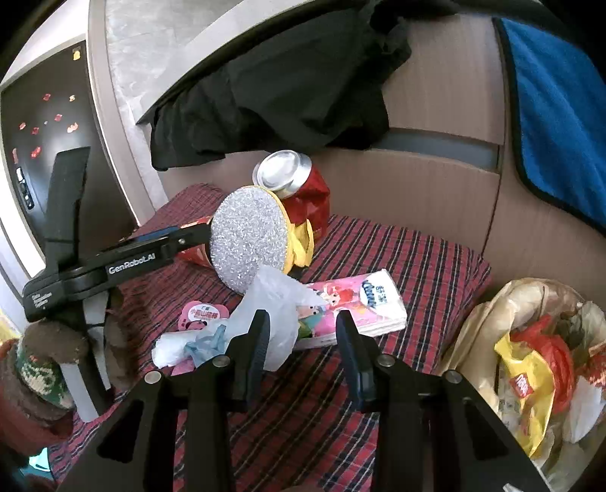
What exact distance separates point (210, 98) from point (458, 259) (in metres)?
0.42

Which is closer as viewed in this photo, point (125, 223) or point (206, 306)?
point (206, 306)

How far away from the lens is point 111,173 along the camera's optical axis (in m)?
1.48

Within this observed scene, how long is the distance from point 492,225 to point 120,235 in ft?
8.04

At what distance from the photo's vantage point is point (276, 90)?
207 mm

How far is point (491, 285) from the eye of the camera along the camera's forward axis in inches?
7.88

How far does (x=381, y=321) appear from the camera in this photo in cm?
15.8

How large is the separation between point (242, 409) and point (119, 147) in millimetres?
930

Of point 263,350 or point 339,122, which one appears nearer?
point 263,350

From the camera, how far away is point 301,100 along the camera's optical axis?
201mm

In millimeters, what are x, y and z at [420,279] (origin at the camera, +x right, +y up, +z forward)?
(114, -22, 201)

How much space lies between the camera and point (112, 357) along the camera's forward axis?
5.45 inches

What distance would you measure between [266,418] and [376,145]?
277mm

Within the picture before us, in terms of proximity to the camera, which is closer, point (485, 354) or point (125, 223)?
point (485, 354)

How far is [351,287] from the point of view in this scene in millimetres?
182

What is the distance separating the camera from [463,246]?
21.3cm

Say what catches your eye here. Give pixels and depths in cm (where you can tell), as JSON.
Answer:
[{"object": "trash bag", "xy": [530, 360]}, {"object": "white plastic wrapper", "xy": [273, 303], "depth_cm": 13.9}]

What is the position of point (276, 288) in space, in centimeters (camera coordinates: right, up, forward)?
(-1.5, -2.0, 14.4)
